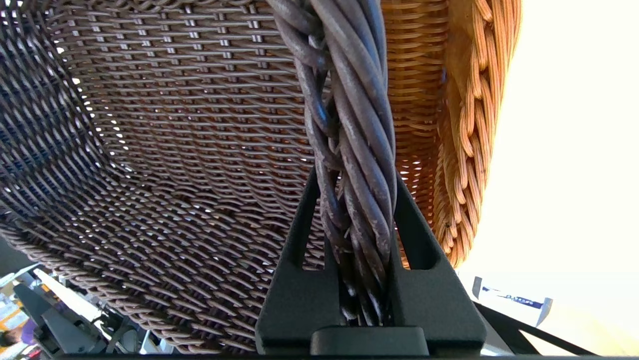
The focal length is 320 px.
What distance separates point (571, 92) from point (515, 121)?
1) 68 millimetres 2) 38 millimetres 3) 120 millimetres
2)
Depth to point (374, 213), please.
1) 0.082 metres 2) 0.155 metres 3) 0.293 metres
1)
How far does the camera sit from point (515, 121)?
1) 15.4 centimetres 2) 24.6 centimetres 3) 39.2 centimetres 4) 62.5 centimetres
2)
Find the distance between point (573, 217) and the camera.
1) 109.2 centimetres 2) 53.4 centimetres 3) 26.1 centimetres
3)
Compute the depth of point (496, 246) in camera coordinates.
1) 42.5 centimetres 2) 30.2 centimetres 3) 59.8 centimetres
2)
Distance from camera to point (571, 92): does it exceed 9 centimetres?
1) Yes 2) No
1)
